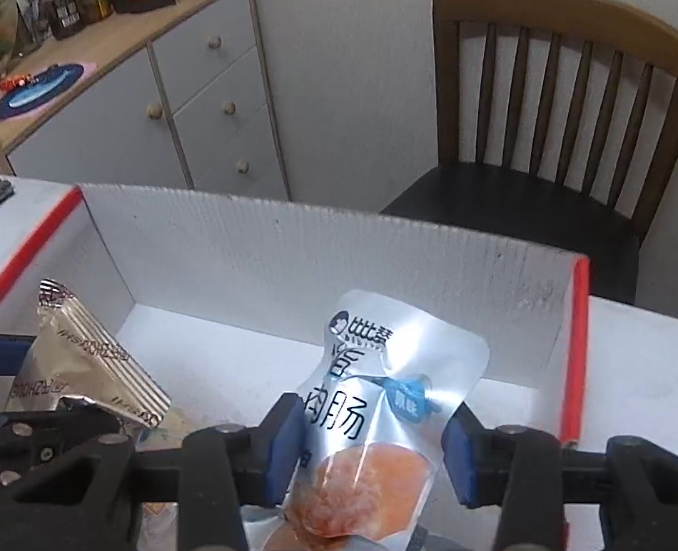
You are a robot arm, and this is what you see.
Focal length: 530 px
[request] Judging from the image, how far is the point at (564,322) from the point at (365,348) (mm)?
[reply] 117 mm.
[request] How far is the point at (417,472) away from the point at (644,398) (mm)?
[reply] 219 mm.
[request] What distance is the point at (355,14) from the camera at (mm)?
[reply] 892 mm.
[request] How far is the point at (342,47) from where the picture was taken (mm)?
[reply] 952 mm.
